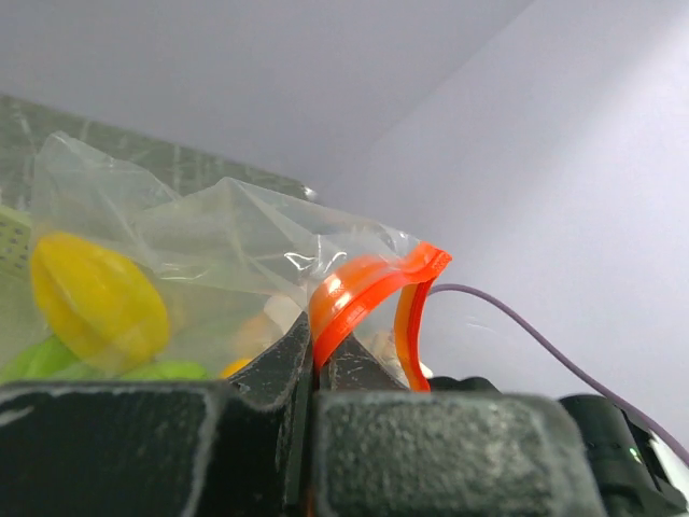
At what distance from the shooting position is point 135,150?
2.217 feet

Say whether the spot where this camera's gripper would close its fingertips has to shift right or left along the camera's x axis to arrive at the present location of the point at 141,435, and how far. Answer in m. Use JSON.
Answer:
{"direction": "left", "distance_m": 0.017}

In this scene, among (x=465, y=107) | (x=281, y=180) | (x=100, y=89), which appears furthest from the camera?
(x=281, y=180)

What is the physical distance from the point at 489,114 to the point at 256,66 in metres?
0.434

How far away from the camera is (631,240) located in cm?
64.2

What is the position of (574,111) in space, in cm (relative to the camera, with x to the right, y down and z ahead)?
(38.9, -25.2, 70.3)

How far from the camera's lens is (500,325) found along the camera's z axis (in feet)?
2.489

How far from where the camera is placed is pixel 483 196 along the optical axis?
0.792 metres

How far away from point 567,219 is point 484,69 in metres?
0.331

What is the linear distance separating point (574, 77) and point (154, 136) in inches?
28.47

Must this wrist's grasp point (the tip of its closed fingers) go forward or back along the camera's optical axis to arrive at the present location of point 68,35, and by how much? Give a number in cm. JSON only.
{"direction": "forward", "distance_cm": 37.5}

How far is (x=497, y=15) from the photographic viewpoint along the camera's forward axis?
2.478ft

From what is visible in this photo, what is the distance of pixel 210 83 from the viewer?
0.666m

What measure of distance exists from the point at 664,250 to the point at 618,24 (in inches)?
14.50

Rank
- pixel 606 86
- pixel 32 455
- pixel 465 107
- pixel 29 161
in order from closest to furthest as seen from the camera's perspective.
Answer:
pixel 32 455 < pixel 29 161 < pixel 606 86 < pixel 465 107

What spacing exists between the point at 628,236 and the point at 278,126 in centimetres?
62.9

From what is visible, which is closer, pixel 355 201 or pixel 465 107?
pixel 465 107

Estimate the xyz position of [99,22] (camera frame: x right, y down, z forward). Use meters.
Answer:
(-0.307, -0.301, 0.525)

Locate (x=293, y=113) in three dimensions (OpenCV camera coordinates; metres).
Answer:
(-0.095, -0.278, 0.793)

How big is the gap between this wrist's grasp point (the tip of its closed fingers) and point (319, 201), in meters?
0.914

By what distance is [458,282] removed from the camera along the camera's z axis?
814mm

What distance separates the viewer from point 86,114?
0.636 m

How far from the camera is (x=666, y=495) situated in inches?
10.16

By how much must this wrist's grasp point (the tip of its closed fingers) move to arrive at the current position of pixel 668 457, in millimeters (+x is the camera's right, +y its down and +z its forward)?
(228, 120, 146)

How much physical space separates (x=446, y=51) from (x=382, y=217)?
13.64 inches

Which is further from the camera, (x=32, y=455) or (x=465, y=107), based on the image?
(x=465, y=107)

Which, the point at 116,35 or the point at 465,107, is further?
the point at 465,107
